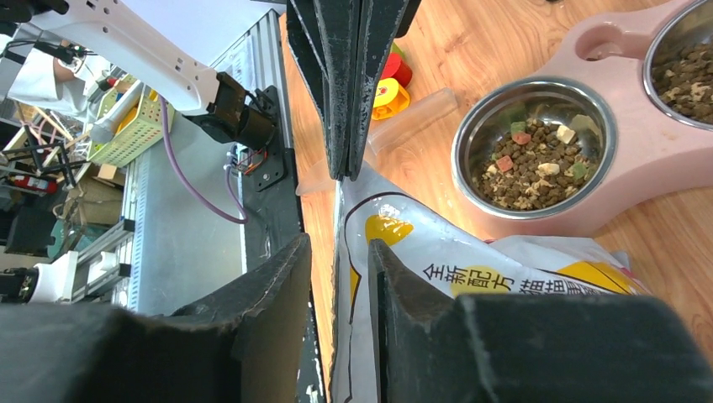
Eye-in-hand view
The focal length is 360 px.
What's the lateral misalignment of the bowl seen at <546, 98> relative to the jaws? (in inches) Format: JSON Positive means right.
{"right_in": 7.3}
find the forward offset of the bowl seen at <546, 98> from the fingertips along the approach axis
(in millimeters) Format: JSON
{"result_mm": 205}
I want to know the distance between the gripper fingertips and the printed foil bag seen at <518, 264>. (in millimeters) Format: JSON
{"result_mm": 81}
